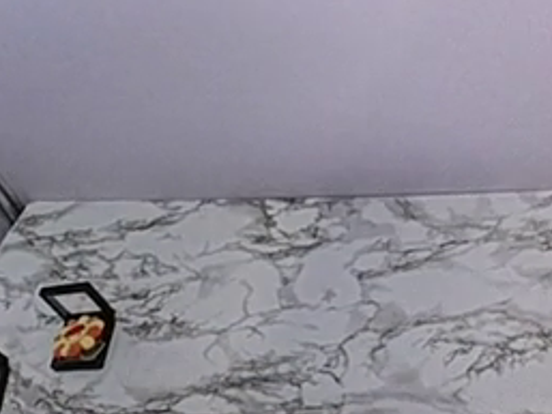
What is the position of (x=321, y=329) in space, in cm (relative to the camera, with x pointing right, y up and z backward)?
(4.9, -12.9, -77.2)

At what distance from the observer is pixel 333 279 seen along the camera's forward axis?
2.664ft

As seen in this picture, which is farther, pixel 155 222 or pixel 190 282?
pixel 155 222

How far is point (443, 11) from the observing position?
0.663m

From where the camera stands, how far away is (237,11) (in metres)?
0.729

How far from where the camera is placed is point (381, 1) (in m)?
0.672

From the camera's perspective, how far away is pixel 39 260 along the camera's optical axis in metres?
1.007

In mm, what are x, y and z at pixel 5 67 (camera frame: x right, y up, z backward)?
(-350, 180, -893)

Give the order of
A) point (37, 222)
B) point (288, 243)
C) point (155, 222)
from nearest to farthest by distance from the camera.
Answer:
point (288, 243) < point (155, 222) < point (37, 222)

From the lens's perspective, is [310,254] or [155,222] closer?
[310,254]

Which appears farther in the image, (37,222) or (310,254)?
(37,222)

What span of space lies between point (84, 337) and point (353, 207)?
1.157 ft

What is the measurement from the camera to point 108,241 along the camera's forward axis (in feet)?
3.228

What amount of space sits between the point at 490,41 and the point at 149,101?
411mm

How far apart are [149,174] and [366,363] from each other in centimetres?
41.4

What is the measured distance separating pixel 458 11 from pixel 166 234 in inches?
19.12

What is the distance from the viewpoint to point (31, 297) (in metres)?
0.954

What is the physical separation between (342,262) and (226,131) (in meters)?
0.207

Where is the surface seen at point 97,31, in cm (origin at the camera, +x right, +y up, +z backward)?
(-20.1, 20.1, -80.1)

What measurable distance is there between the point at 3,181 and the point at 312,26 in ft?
2.009

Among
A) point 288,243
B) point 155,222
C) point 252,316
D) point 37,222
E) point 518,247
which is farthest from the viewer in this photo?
point 37,222

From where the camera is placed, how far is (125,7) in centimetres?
76.2

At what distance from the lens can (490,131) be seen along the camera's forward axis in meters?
0.758
